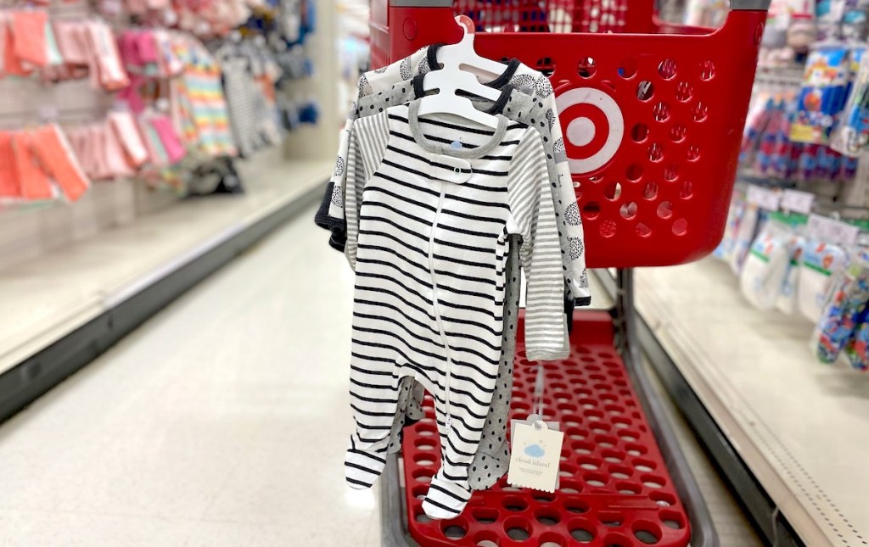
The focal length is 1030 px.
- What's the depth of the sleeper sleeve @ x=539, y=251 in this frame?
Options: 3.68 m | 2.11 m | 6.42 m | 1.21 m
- 1.21 m
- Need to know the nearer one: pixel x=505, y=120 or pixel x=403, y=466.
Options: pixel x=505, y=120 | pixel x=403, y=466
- pixel x=505, y=120
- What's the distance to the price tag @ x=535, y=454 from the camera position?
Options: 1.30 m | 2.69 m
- 1.30 m
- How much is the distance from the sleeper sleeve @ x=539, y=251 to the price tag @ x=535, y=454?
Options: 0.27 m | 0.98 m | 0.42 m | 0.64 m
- 0.27 m
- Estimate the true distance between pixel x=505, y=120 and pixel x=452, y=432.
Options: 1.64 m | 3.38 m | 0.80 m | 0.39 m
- 0.39 m
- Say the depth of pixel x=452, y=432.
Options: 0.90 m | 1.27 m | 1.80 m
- 1.27 m
